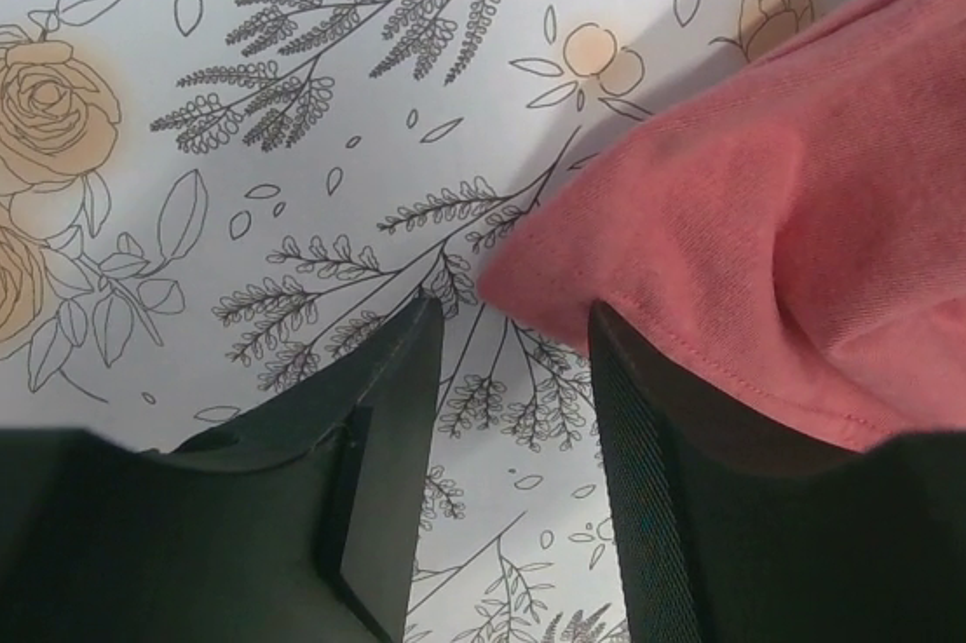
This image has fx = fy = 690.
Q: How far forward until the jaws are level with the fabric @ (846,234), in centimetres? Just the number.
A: 0.9
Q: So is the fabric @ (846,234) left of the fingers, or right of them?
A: right
